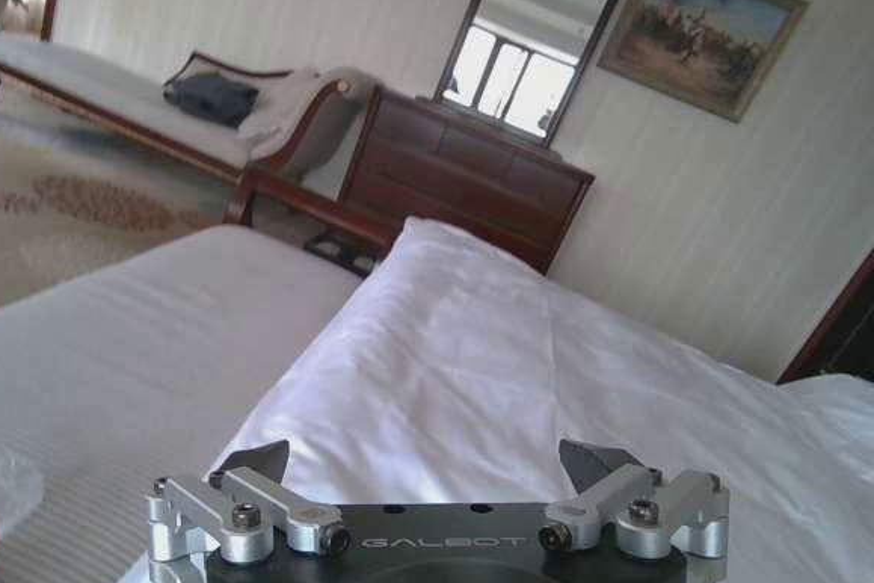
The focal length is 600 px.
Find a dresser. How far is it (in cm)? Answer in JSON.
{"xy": [426, 160], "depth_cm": 297.5}
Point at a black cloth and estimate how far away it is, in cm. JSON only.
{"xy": [204, 95], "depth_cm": 295.2}
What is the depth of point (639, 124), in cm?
318.4
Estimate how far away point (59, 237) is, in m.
2.100
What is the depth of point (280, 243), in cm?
158.9
